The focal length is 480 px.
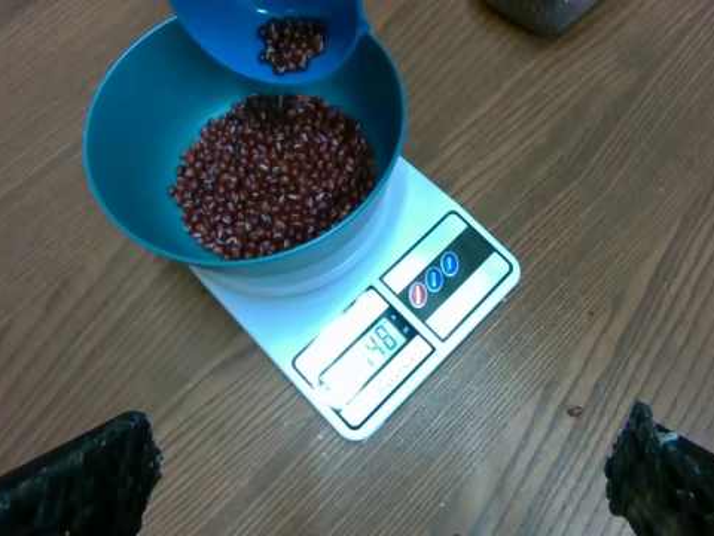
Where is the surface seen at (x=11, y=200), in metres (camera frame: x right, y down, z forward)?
(-0.254, -0.050, 0.374)

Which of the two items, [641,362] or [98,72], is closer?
[641,362]

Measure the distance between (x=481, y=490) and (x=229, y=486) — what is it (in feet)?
0.48

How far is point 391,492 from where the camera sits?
275 millimetres

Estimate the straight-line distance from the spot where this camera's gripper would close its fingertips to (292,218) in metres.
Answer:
0.20

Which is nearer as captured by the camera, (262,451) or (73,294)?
(262,451)

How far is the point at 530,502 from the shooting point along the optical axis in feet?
0.87

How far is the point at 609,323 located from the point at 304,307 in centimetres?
19.3

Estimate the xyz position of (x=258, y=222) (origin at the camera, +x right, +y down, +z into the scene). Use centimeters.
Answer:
(-5.6, -2.6, 28.1)

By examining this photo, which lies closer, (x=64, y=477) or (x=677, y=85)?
(x=64, y=477)

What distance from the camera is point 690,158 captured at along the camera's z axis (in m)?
0.33

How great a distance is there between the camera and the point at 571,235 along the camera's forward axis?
319mm

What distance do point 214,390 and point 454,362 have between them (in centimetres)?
15.0

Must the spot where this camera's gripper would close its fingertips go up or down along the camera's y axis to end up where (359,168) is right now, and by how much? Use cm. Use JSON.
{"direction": "up", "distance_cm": 9.4}

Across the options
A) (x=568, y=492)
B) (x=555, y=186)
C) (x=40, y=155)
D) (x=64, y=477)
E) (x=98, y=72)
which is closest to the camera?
(x=64, y=477)

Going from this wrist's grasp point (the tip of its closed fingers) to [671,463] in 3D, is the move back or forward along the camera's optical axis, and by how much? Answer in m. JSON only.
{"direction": "back", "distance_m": 0.020}

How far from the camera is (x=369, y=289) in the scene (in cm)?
29.9

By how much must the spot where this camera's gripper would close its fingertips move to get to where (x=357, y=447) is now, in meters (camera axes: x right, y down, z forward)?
(-0.006, 0.072, 0.190)

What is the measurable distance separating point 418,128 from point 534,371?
7.64 inches

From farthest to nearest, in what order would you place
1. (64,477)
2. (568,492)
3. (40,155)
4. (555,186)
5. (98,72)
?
(98,72) → (40,155) → (555,186) → (568,492) → (64,477)

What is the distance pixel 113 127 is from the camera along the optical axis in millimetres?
274

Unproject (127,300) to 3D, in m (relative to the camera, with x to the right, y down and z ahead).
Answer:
(-0.153, 0.021, 0.335)

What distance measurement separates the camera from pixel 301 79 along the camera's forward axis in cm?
28.5

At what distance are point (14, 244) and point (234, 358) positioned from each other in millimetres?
187

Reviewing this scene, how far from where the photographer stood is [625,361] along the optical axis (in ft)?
0.94

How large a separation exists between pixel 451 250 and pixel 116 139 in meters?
0.20

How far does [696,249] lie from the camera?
1.007 feet
